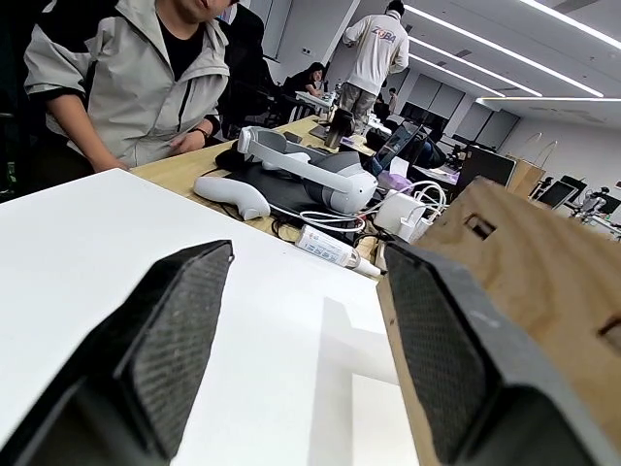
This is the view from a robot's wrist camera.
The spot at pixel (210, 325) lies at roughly 0.08m from the camera.
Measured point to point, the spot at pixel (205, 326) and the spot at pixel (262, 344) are 0.22m apart.
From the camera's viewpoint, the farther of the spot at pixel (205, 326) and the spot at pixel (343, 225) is the spot at pixel (343, 225).
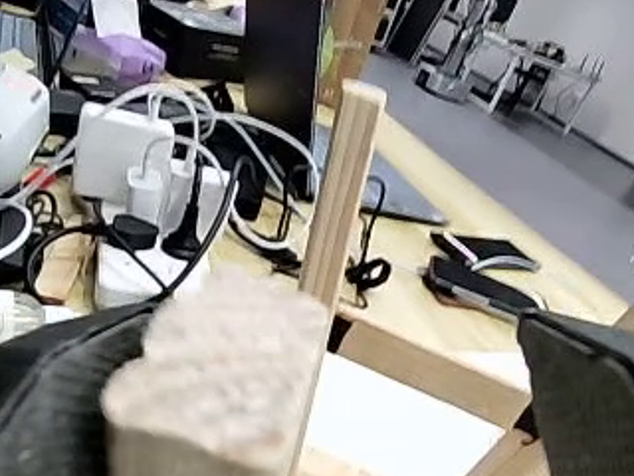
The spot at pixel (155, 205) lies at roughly 0.51m from the camera.
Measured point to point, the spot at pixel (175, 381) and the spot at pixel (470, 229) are 0.94m apart.
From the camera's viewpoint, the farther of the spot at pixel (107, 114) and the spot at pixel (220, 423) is the spot at pixel (107, 114).
